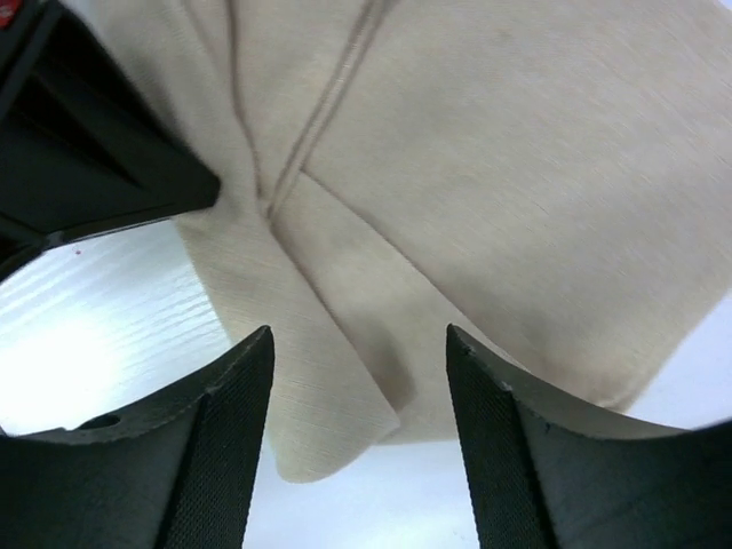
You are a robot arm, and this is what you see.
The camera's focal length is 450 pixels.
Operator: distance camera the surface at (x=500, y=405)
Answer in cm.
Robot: 9.3
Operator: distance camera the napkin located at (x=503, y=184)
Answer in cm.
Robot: 19.1
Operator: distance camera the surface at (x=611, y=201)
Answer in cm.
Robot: 19.1
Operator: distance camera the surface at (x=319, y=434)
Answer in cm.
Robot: 20.0
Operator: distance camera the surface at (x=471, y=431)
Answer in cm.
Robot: 11.8
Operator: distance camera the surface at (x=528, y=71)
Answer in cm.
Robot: 17.8
